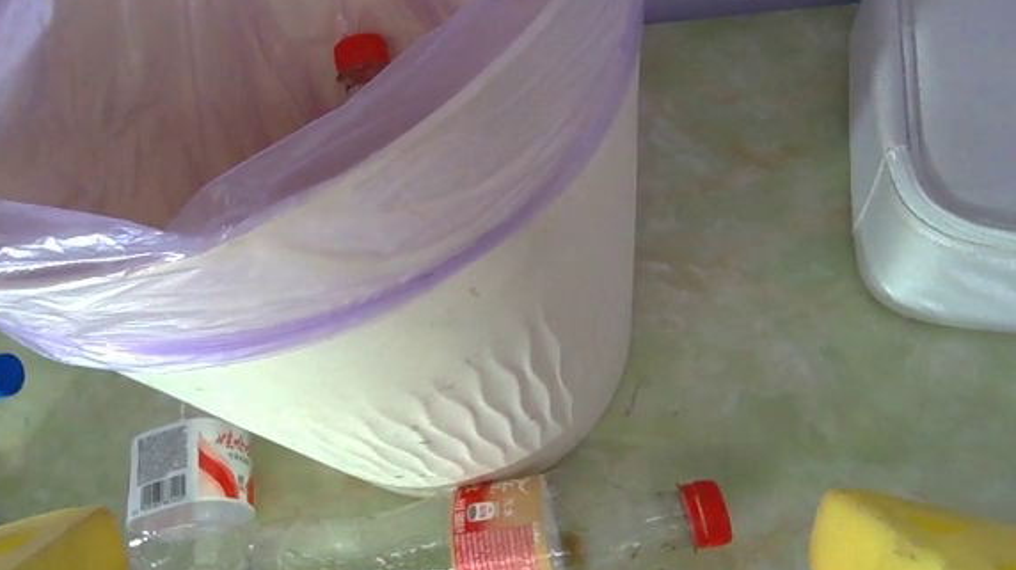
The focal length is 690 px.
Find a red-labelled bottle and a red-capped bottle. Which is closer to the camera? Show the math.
Red-labelled bottle: at (510, 547), depth ≈ 31.3 cm
Red-capped bottle: at (361, 52), depth ≈ 38.2 cm
Compare the depths: 31.3 < 38.2
Closer to the camera: red-labelled bottle
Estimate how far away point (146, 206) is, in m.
0.333
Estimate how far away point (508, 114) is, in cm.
14.9
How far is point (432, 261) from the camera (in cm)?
16.4
